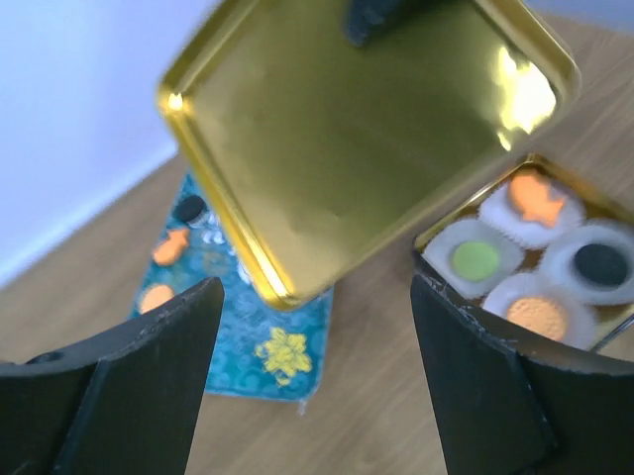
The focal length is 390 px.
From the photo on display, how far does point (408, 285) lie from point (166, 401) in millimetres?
334

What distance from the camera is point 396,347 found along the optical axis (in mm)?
375

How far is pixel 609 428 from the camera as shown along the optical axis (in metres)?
0.054

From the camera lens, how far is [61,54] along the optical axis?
536 mm

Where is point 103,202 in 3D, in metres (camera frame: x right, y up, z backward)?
(-0.384, 0.068, -0.681)

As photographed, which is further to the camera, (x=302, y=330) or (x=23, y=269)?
(x=23, y=269)

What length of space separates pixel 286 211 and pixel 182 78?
140mm

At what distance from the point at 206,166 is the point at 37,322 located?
51.3 centimetres

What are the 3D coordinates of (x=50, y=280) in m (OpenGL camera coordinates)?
(-0.444, -0.066, -0.629)

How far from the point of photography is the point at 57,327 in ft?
1.845

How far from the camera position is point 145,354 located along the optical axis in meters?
0.086

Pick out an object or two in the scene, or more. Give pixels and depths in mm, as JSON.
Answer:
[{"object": "lid", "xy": [366, 130], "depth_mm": 196}, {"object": "tin", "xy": [429, 233], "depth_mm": 430}]

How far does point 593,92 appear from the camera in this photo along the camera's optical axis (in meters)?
0.451

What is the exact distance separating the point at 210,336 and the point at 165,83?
216mm

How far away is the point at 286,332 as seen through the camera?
0.421 metres

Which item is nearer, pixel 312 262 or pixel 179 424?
pixel 179 424

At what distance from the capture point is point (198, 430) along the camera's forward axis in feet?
1.317

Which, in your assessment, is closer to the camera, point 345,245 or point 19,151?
point 345,245
